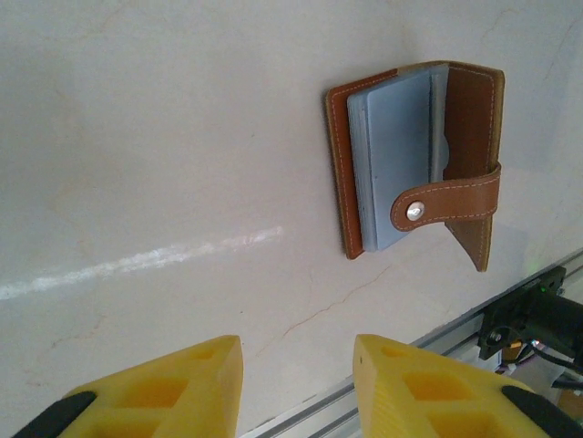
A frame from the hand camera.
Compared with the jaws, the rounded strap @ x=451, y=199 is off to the right.
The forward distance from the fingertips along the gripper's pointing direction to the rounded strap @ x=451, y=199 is 9 centimeters.
